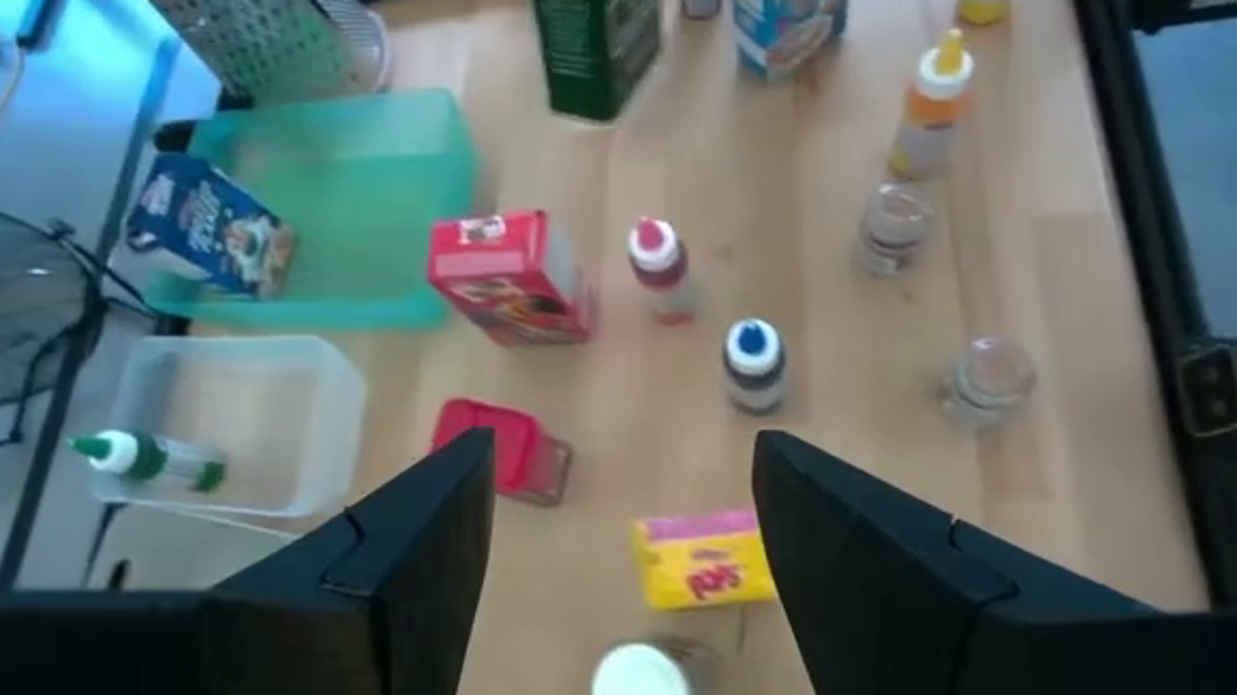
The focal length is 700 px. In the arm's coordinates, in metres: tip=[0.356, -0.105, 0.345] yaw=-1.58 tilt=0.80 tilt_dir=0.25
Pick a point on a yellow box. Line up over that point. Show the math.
Yellow box: at (700, 567)
Where the gripper would land: (713, 580)
Offset right in the image: about -0.005 m
Offset up in the image: about 0.005 m
Image right, in the arm's axes = (cos(yaw), sin(yaw)) = (cos(-1.58), sin(-1.58)) = (-0.009, -1.000)
Image up, in the arm's axes = (-sin(yaw), cos(yaw)) = (1.000, -0.009)
Move = offset right * image right + offset up * image up = -0.005 * (-0.009, -1.000) + 0.005 * (1.000, -0.009) = (0.005, 0.005) m
Target = tip + move = (0.356, -0.105) + (0.005, 0.005) = (0.361, -0.100) m
Length of the move = sqrt(0.005^2 + 0.005^2) = 0.007 m
Already lined up (within 0.02 m)? 0.007 < 0.02, so yes
